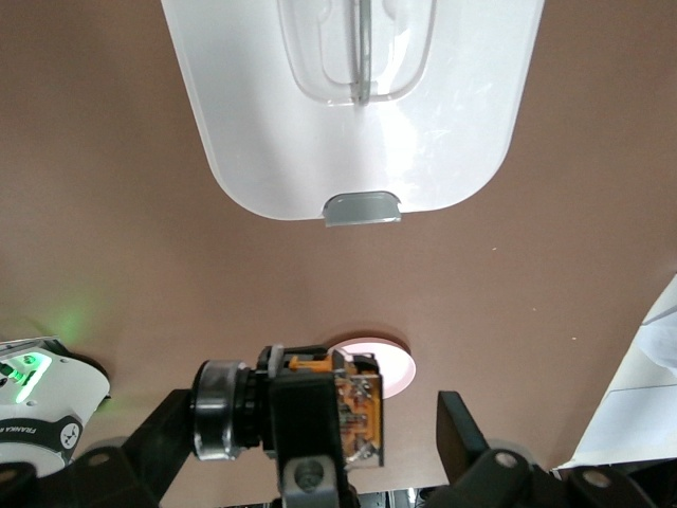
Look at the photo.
So how far away from us is the orange switch located at (362, 406) in this picture, in inches? Answer in a sentence.
The orange switch located at (362, 406) lies at roughly 6.2 in from the camera.
what is distance of the point at (453, 46) to the camera
Use inches. Answer in a sentence.
The camera's distance to the point at (453, 46) comes out to 10.6 in.
Distance between the orange switch located at (362, 406) and the point at (453, 46) please
Use inches. Answer in a sentence.
The orange switch located at (362, 406) and the point at (453, 46) are 9.3 in apart.
Let me know the depth of the point at (174, 97). Use inches. Answer in a sentence.
Looking through the camera, the point at (174, 97) is about 16.9 in away.
What's the depth to the point at (306, 283), in inches? Answer in a sentence.
Along the camera's viewing axis, the point at (306, 283) is 24.1 in out.
From the camera's viewpoint, is the point at (418, 214) closer in than the point at (74, 368)? (yes/no)
Yes
60 in: is the point at (421, 284) farther than that from the camera? (yes/no)
No
